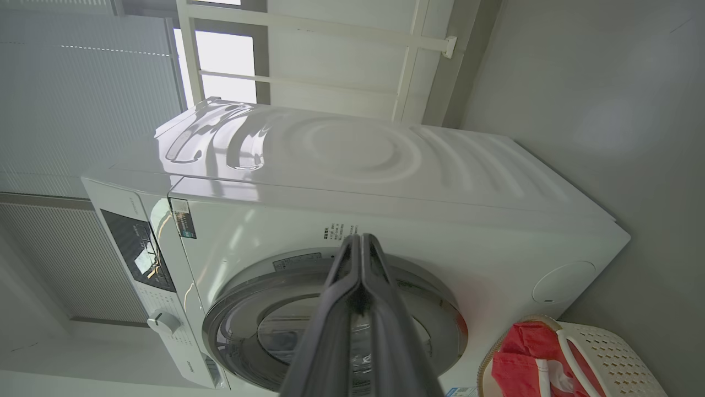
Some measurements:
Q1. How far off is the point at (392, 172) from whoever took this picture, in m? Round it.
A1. 0.47 m

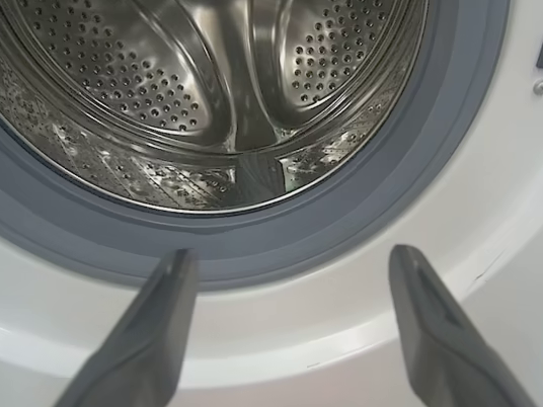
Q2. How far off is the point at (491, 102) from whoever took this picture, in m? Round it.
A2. 0.29 m

